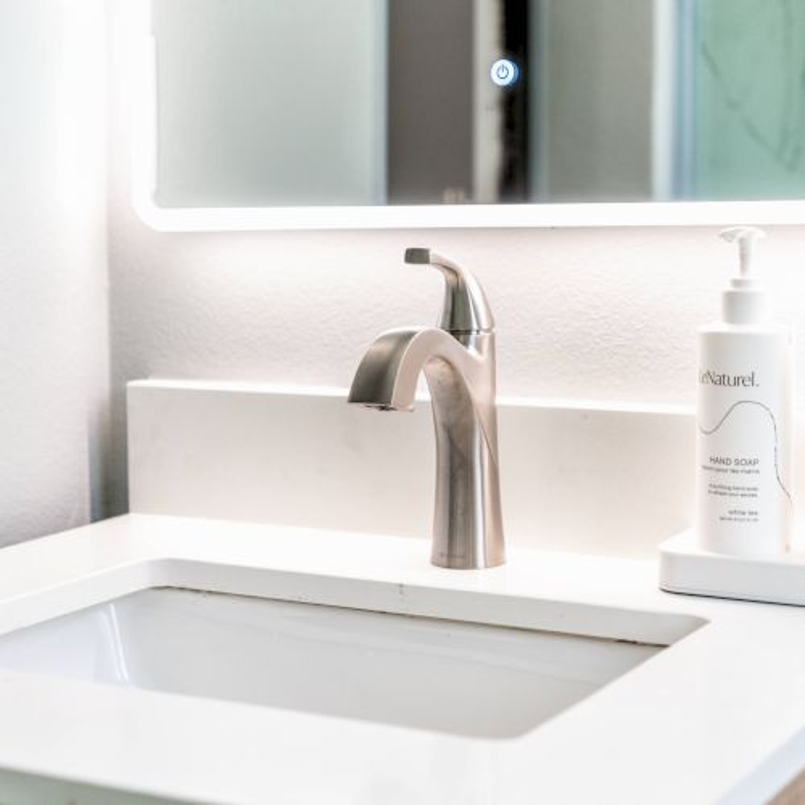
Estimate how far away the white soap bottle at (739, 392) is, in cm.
126.7
